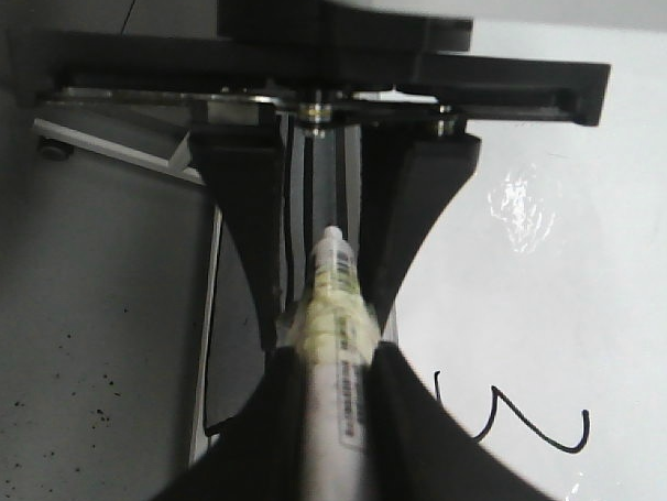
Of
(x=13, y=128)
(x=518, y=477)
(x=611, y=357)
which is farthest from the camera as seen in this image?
(x=13, y=128)

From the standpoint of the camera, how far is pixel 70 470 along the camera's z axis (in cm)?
94.6

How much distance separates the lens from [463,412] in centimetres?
33.3

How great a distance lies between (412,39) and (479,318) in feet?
0.871

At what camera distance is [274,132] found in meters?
0.129

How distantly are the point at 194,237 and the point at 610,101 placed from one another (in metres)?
1.023

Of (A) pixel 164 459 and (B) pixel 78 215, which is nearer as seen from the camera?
(A) pixel 164 459

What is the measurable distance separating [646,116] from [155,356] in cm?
98.9

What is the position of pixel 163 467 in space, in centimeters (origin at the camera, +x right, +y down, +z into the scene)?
(-31.9, 40.6, 103.0)

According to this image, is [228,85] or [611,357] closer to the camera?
[228,85]

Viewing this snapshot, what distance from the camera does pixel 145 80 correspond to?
13.2 cm

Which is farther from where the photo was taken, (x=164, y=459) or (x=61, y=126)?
(x=61, y=126)

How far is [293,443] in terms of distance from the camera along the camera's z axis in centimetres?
8.3

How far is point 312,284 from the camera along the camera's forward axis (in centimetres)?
14.5

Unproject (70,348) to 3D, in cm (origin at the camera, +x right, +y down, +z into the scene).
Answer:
(-49.2, 18.3, 102.8)

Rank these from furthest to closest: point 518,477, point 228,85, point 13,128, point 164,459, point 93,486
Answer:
point 13,128
point 164,459
point 93,486
point 228,85
point 518,477

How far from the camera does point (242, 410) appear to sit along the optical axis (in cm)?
8.8

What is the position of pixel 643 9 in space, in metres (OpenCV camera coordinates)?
(0.040, -0.031, 0.069)

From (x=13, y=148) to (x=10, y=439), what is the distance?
1.882 feet

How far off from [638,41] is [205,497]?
44.1cm

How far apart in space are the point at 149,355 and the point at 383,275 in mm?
1041

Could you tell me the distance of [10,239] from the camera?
41.06 inches

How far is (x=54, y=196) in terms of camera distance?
1.122 m
